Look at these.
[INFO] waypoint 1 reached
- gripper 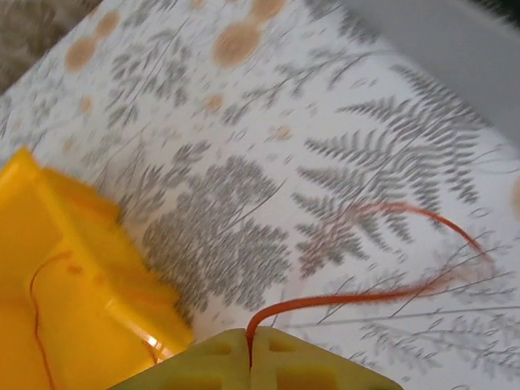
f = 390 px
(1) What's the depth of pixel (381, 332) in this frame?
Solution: 0.210 m
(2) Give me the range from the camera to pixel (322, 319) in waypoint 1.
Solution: 0.224 m
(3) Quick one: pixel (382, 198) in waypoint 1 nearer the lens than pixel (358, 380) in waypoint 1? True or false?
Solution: false
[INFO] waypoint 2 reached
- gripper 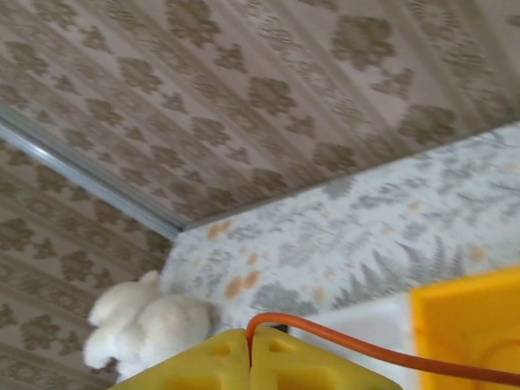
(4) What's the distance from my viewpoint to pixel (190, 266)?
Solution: 0.764 m
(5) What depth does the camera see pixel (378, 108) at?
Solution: 0.477 m
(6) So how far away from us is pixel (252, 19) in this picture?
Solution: 0.425 m
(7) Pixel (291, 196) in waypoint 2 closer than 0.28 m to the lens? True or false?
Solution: false
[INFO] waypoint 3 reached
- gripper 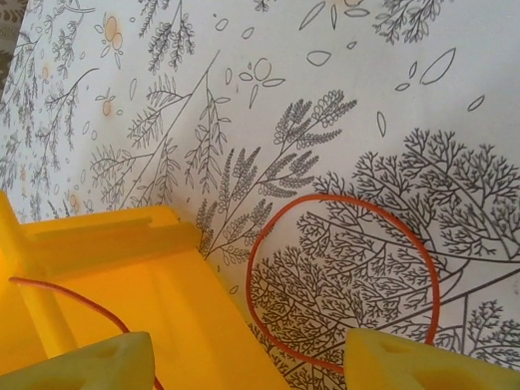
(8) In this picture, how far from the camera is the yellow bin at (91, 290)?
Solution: 0.127 m
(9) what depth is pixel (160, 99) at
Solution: 0.187 m
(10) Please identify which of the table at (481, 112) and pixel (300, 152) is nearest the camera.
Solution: the table at (481, 112)
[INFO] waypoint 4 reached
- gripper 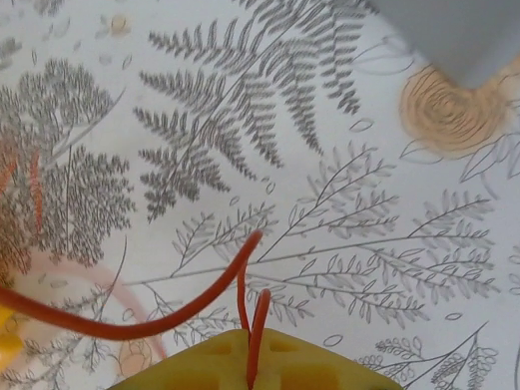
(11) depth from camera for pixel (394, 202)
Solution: 0.161 m
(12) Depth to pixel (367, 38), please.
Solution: 0.170 m
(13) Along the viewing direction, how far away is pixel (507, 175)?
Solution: 0.155 m
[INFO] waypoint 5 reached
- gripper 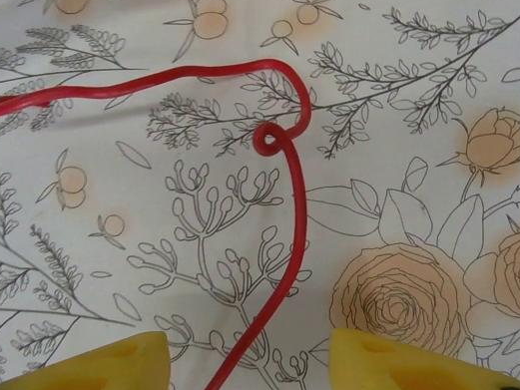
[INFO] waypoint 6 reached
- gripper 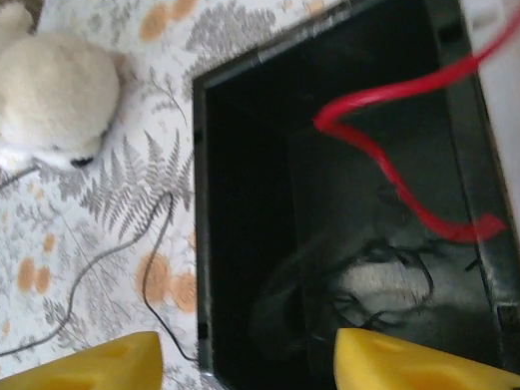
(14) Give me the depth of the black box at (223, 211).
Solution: 0.183 m
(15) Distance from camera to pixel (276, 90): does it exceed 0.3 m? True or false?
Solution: false
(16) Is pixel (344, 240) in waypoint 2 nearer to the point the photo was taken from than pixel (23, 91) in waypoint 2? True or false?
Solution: true
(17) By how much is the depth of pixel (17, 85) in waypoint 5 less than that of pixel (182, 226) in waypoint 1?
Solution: 0.153 m
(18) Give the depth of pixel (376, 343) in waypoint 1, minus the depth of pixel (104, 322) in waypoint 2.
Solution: -0.412 m
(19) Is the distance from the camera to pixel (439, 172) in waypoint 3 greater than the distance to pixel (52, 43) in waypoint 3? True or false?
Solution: false
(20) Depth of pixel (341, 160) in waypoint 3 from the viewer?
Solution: 0.129 m
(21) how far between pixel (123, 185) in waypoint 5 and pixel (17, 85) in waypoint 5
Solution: 0.050 m
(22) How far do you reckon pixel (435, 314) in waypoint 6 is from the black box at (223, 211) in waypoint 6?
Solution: 0.111 m
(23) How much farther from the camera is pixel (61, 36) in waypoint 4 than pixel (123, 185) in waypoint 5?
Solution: 0.076 m
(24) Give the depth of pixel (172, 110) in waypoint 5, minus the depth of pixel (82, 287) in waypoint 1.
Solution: -0.171 m
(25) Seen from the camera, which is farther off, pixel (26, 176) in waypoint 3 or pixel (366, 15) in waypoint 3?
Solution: pixel (26, 176) in waypoint 3
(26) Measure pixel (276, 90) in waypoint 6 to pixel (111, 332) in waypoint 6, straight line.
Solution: 0.247 m
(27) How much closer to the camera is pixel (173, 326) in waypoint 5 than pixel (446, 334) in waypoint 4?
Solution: 0.035 m
